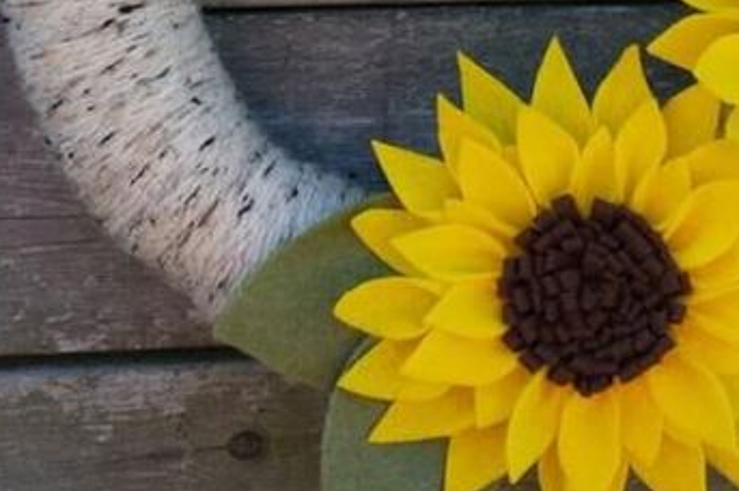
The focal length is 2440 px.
Teleop here, how wide is the brown felt flower center near x=591, y=296 so I can set the jaws, in metres? 0.070 m
distance camera the green felt leaf near x=302, y=302
Give it in metres. 0.935 m
Give me the depth of the large yellow sunflower near x=587, y=298. Give it in metres. 0.894 m
